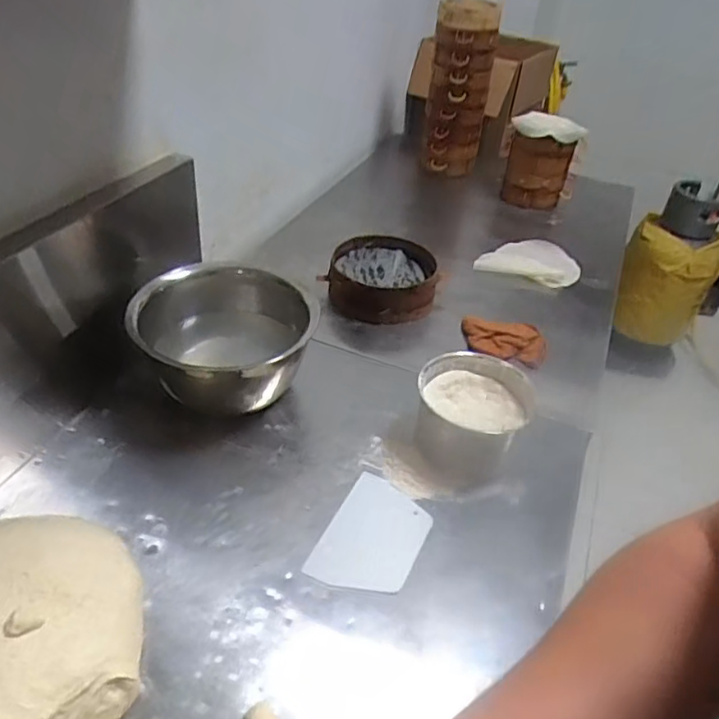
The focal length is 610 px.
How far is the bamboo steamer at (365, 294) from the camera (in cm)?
130.8
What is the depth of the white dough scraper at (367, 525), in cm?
83.6
